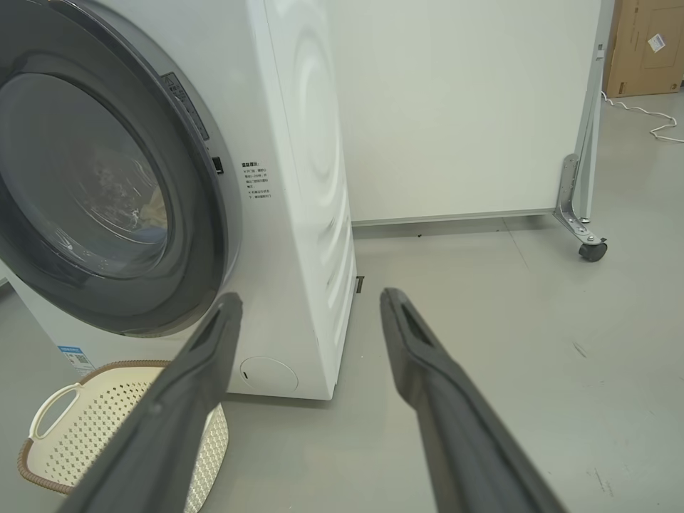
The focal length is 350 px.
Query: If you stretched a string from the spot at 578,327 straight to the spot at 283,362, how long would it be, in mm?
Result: 611 mm
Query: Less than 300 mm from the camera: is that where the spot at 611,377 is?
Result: nope
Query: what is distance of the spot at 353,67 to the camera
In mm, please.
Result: 911 mm
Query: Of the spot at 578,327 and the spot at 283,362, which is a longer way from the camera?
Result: the spot at 578,327
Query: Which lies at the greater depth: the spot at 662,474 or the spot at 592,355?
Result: the spot at 592,355
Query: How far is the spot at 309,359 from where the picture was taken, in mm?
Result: 581 mm
